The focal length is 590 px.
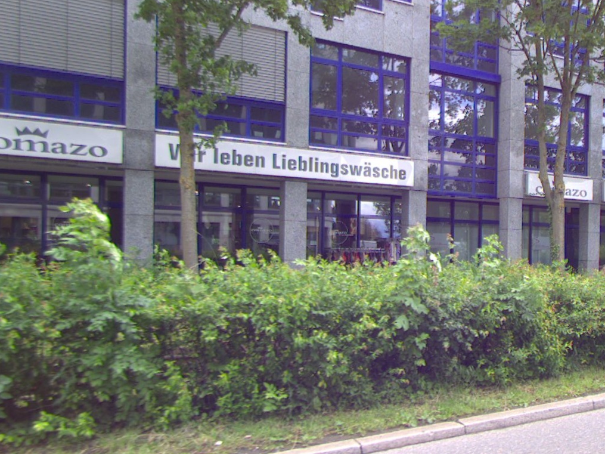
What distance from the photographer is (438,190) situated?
18.0 m

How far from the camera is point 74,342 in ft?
15.7

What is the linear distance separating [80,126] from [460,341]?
35.2 feet

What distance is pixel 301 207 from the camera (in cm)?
1573

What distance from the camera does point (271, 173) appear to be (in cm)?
1526

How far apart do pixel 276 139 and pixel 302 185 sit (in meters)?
1.30

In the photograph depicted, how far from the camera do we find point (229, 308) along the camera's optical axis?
5211 millimetres

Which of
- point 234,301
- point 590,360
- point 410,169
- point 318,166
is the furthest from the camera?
point 410,169

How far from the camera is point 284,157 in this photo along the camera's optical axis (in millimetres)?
15407

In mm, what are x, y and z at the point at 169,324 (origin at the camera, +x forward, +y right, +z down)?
(5102, -1068, 779)

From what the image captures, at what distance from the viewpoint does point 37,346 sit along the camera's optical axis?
14.8 feet

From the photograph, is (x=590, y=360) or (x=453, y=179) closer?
(x=590, y=360)

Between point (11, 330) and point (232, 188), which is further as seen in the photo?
point (232, 188)

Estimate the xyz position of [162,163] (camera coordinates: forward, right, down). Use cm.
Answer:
(1436, -312, -138)

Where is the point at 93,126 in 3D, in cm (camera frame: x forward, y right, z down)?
(1401, -445, -211)

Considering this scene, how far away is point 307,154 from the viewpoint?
51.2 feet

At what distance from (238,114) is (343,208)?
7374 millimetres

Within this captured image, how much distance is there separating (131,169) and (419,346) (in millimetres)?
9978

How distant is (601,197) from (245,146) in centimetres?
1284

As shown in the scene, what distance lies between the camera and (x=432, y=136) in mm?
17837

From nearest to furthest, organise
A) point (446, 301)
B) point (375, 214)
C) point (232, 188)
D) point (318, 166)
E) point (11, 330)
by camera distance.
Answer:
point (11, 330)
point (446, 301)
point (318, 166)
point (232, 188)
point (375, 214)

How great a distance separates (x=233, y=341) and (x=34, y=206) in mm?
12560

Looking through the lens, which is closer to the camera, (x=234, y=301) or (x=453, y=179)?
(x=234, y=301)
